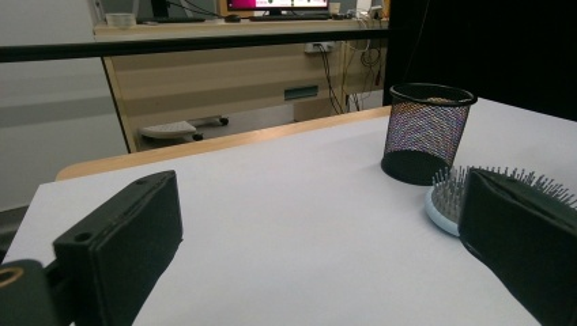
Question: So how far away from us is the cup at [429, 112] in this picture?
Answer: 29.9 centimeters

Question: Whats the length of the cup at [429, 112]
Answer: 12.5 centimeters

